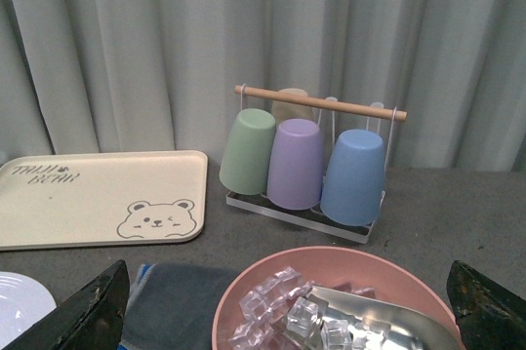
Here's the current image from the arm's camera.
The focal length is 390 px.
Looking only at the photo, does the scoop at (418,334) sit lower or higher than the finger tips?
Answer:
In the photo, the scoop at (418,334) appears lower than the finger tips.
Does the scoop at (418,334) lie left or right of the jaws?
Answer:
Right, I think.
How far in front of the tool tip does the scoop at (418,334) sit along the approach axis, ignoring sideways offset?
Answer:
12.8 cm.
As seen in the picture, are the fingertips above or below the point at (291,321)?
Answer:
The fingertips appear above the point at (291,321) in the picture.
